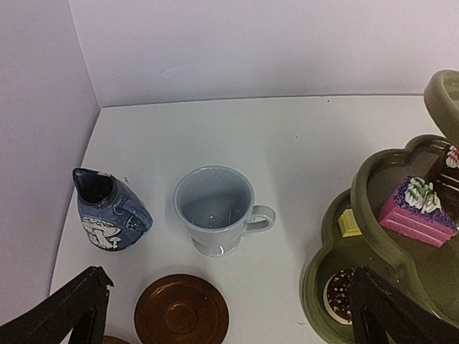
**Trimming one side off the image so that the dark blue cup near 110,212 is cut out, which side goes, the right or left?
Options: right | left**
left

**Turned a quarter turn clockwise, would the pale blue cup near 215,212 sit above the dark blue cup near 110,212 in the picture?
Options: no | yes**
no

